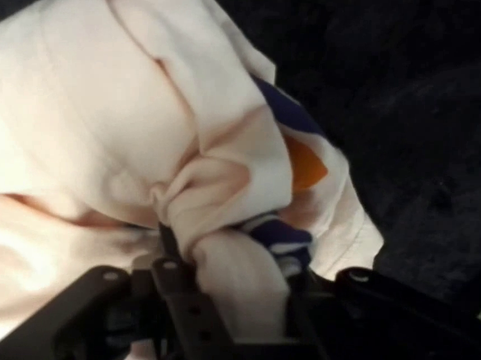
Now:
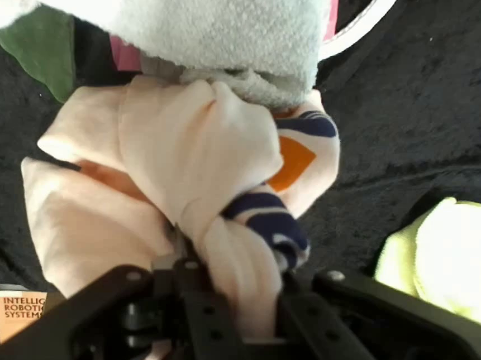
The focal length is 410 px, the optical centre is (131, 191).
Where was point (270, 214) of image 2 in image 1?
moved
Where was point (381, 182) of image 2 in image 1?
out of view
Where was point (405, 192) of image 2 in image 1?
out of view
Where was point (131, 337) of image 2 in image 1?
on the gripper
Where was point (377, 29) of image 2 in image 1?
out of view
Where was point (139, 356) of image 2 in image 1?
on the gripper
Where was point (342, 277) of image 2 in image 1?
on the gripper
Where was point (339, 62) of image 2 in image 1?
out of view
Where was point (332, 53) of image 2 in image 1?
out of view
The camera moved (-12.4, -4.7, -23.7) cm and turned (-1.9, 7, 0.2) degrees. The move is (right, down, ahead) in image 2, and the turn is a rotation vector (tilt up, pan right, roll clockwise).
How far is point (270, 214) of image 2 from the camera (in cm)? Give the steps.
In image 1: it moved, so can't triangulate
Depth ≈ 12.5 cm
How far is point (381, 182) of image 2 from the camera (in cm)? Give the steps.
In image 1: out of view, so can't triangulate
Depth ≈ 39.4 cm
